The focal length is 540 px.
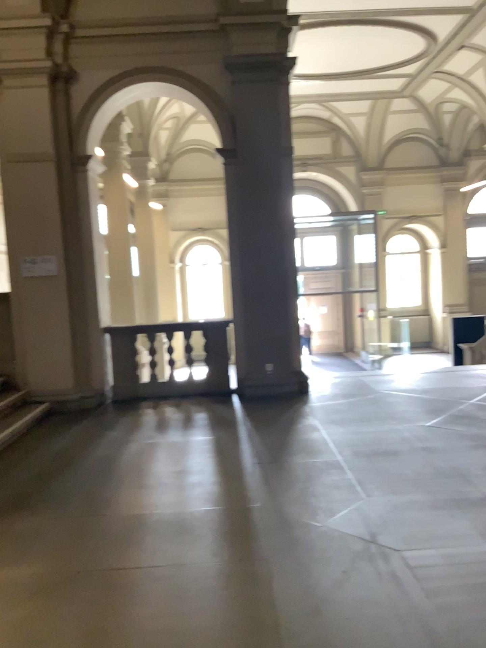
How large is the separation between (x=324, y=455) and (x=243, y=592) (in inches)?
79.1

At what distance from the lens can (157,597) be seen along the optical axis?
2676 millimetres

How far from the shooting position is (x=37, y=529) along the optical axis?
11.5 feet

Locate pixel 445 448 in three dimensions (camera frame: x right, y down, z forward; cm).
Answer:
(170, 110, 454)

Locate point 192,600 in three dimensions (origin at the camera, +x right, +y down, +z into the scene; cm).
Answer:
(-24, 138, 264)

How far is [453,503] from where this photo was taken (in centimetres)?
353

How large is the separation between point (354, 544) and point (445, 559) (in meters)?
0.48

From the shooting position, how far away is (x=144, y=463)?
15.2 ft

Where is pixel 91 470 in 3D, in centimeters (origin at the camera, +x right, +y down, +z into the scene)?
(-125, 127, 450)

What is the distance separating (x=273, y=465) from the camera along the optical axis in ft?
14.5

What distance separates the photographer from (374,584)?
8.81 ft

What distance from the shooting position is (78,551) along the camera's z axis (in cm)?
317

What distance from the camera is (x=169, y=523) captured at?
347 cm

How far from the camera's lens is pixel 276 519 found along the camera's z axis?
11.3 ft
